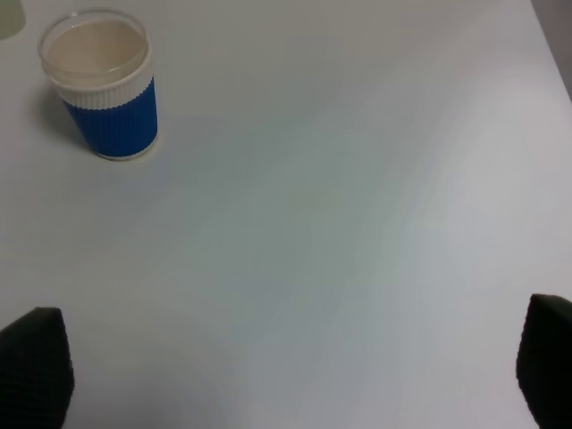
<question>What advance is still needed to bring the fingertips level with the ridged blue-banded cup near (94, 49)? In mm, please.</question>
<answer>309 mm more.</answer>
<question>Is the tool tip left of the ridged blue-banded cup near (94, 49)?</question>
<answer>no</answer>
